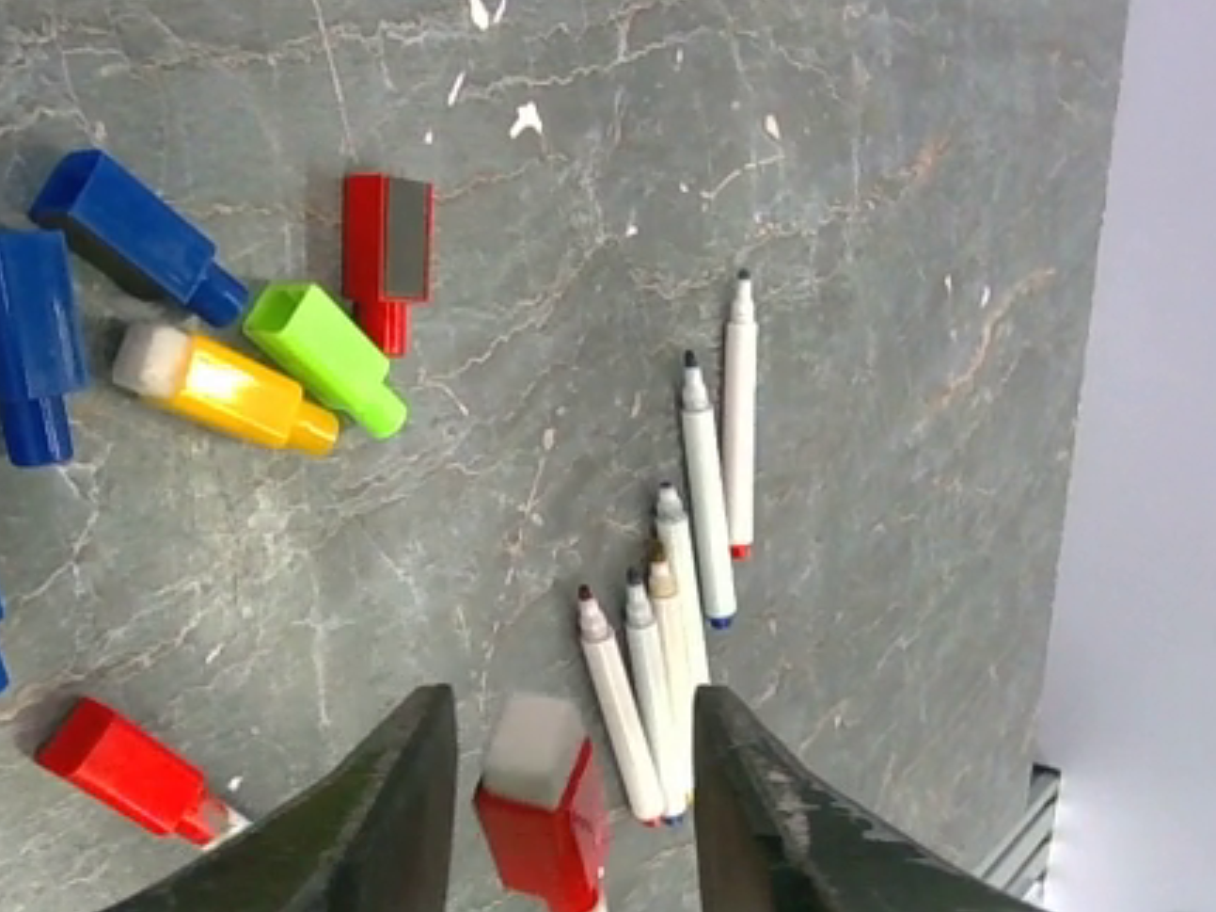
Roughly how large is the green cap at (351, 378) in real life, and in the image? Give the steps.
Physical span ≈ 3.6 cm
Edge pixels: (264, 291), (400, 427)
Span in the image = √((400 − 264)² + (427 − 291)²) = 192 px
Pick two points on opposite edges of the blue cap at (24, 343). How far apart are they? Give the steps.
Physical span ≈ 3.3 cm
Edge pixels: (3, 234), (48, 464)
Span in the image = √((48 − 3)² + (464 − 234)²) = 234 px
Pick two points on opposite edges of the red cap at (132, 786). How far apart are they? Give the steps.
Physical span ≈ 1.2 cm
Edge pixels: (118, 809), (160, 746)
Span in the image = √((160 − 118)² + (809 − 746)²) = 76 px
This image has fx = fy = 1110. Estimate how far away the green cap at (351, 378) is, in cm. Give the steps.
Depth = focal length × physical span / span in the image = 1110 × 3.6 / 192 = 20.8 cm
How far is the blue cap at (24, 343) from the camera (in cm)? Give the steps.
Depth = focal length × physical span / span in the image = 1110 × 3.3 / 234 = 15.7 cm
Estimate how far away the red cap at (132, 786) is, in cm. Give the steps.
Depth = focal length × physical span / span in the image = 1110 × 1.2 / 76 = 17.5 cm
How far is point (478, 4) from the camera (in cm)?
22.8
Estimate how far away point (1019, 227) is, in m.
0.515
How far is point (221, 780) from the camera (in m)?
0.210
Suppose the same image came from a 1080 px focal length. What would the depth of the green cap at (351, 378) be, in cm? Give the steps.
Depth = focal length × physical span / span in the image = 1080 × 3.6 / 192 = 20.2 cm
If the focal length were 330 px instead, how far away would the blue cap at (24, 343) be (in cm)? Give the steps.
Depth = focal length × physical span / span in the image = 330 × 3.3 / 234 = 4.7 cm
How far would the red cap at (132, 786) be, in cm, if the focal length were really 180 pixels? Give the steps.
Depth = focal length × physical span / span in the image = 180 × 1.2 / 76 = 2.8 cm
